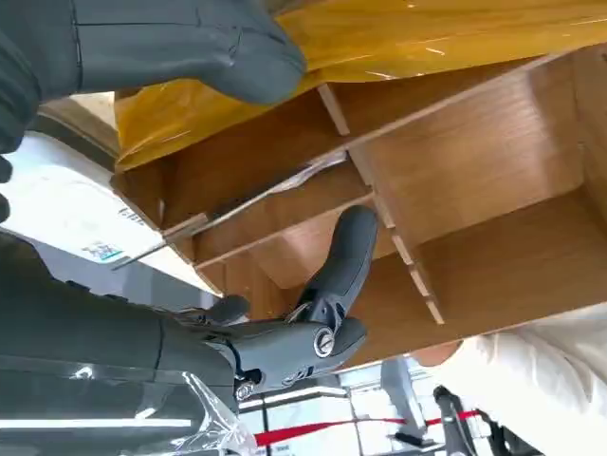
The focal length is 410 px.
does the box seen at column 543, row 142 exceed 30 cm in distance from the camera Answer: no
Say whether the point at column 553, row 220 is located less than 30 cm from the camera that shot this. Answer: yes
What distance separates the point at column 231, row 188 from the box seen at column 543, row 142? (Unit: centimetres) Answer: about 16.1 cm
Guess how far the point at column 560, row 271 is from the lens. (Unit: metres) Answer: about 0.223 m
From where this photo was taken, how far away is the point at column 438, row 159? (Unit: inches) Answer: about 8.7 in
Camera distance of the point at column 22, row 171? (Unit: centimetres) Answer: about 20.9 cm
